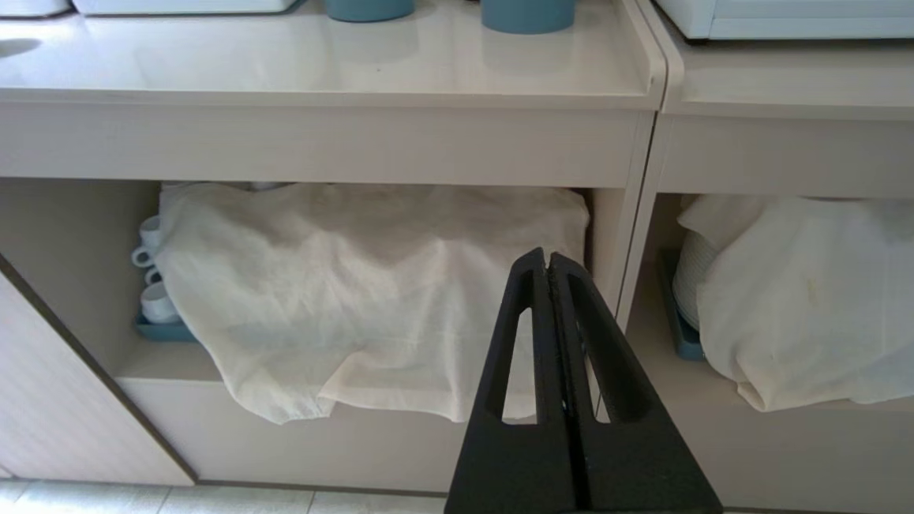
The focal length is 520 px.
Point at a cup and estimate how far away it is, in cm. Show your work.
Position in the image: (159, 313)
Opposite edges: (147, 287), (166, 324)
Apparent size = sqrt((166 - 147)^2 + (324 - 287)^2) = 42 px
Actual size ≈ 7.1 cm
Distance from the camera = focal length * actual size / apparent size = 520 * 7.1 / 42 = 87.9 cm
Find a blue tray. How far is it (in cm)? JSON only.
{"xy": [686, 334], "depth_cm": 88.0}
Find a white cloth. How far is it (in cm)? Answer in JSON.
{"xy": [335, 281], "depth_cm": 80.5}
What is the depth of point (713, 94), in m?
0.49
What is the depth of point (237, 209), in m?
0.86
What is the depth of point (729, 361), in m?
0.84
